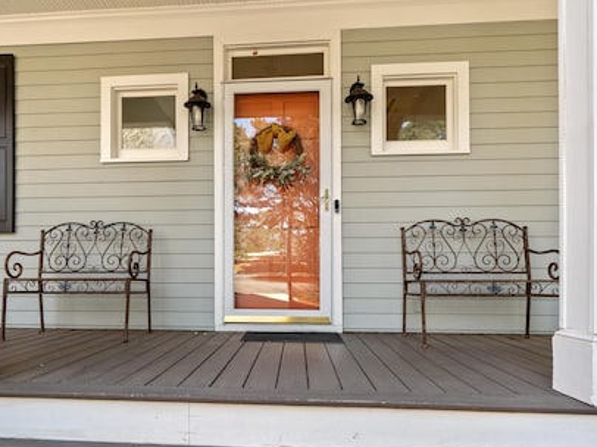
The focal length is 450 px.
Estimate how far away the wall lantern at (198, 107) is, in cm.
326.6
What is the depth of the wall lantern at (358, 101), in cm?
314.0
